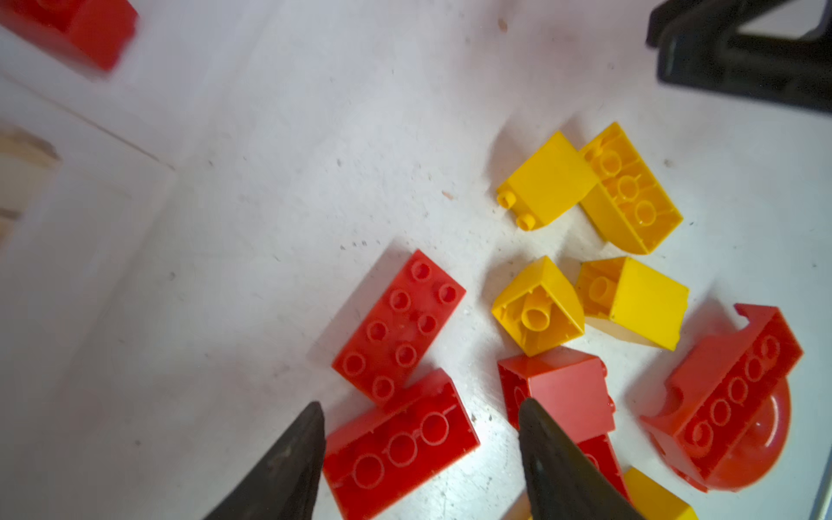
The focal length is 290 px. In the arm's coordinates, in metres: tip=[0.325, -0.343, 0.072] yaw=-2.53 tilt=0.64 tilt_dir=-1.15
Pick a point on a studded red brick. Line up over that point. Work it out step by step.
Studded red brick: at (399, 326)
Spot straight below the gripper: (404, 390)
Error right in the image ≈ -0.002 m
Error up in the image ≈ 0.027 m
Image right, in the arm's axes = (cos(yaw), sin(yaw)) = (cos(-2.53), sin(-2.53)) = (-0.819, -0.574)
Image up, in the arm's axes = (-sin(yaw), cos(yaw)) = (0.574, -0.819)
Move = error right * image right + error up * image up = -0.002 * (-0.819, -0.574) + 0.027 * (0.574, -0.819) = (0.017, -0.021) m
Goal = tip + move = (0.325, -0.343) + (0.017, -0.021) = (0.342, -0.364) m
Length of the move = sqrt(0.017^2 + (-0.021)^2) = 0.027 m
Lined up before the move (within 0.02 m)? 0.027 >= 0.02, so no
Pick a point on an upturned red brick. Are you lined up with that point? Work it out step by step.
Upturned red brick: at (401, 443)
Spot straight below the gripper: (404, 390)
Error right in the image ≈ -0.001 m
Error up in the image ≈ -0.021 m
Image right, in the arm's axes = (cos(yaw), sin(yaw)) = (cos(-2.53), sin(-2.53)) = (-0.819, -0.574)
Image up, in the arm's axes = (-sin(yaw), cos(yaw)) = (0.574, -0.819)
Move = error right * image right + error up * image up = -0.001 * (-0.819, -0.574) + (-0.021) * (0.574, -0.819) = (-0.011, 0.018) m
Goal = tip + move = (0.325, -0.343) + (-0.011, 0.018) = (0.314, -0.325) m
Length of the move = sqrt((-0.011)^2 + 0.018^2) = 0.021 m
Lined up (within 0.02 m)? 0.021 >= 0.02, so no
